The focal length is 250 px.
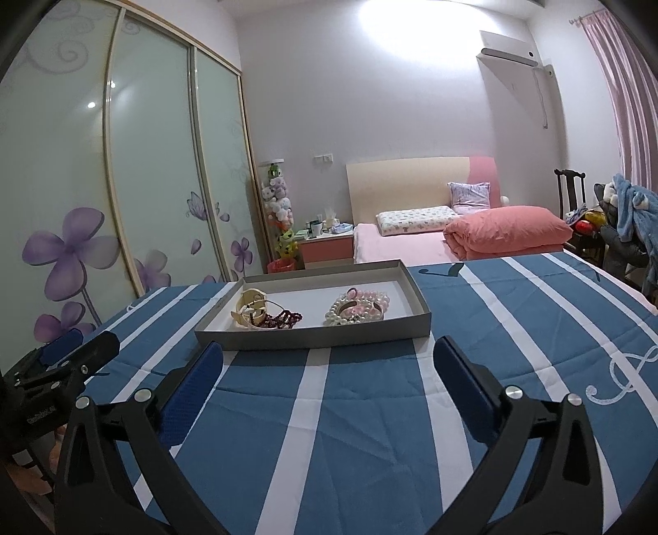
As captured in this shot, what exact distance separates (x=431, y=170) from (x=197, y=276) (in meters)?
2.071

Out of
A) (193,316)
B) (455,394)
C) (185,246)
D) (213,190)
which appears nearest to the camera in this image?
(455,394)

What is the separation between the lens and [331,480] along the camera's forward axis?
0.144 metres

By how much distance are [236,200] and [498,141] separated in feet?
8.402

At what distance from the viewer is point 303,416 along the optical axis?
213 millimetres

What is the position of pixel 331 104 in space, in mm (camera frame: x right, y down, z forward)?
(25, -1502, 2009)

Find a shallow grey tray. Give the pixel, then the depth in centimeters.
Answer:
(313, 338), 30.7 centimeters

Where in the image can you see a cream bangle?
(250,297)

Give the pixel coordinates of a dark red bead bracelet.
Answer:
(286, 319)

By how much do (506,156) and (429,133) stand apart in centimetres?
87.5

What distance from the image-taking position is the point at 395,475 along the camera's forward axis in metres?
0.139

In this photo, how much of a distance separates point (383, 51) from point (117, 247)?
103.01 inches

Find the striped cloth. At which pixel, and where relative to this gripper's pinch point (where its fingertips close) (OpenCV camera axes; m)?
(514, 329), offset (0.244, 0.046, 0.132)

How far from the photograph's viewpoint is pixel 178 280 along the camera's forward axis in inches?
48.71

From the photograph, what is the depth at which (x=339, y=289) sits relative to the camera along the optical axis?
47.1cm

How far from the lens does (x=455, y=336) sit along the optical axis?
284 mm

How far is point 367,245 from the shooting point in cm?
173.9

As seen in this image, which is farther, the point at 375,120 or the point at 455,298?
the point at 375,120

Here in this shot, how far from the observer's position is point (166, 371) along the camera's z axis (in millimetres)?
285

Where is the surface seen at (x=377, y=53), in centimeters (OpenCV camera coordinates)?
(46.7, -204.9, 175.7)

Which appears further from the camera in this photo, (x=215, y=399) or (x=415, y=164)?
(x=415, y=164)
